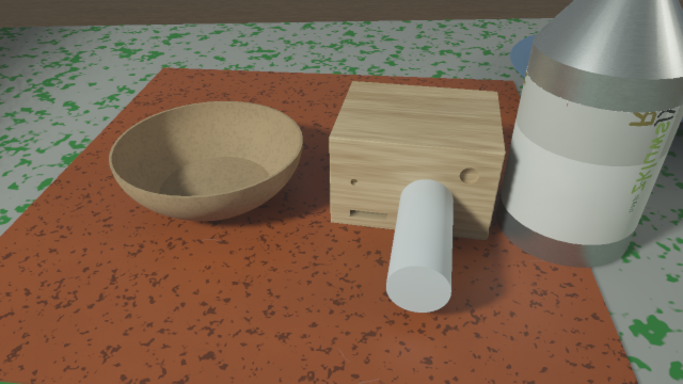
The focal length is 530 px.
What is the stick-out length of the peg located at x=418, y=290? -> approx. 6.4 cm
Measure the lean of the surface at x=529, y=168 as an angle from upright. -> approx. 0 degrees
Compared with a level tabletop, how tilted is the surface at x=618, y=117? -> approx. 90 degrees
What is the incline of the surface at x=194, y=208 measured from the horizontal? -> approx. 72 degrees
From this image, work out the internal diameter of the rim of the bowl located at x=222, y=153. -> approx. 10.3 cm
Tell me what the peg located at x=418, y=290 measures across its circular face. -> approx. 2.7 cm
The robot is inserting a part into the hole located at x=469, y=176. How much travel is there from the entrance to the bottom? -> approx. 0.3 cm
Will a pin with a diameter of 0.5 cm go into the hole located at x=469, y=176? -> yes
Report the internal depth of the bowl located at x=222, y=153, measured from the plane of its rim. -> approx. 2.9 cm
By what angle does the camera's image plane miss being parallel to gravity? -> approx. 35 degrees
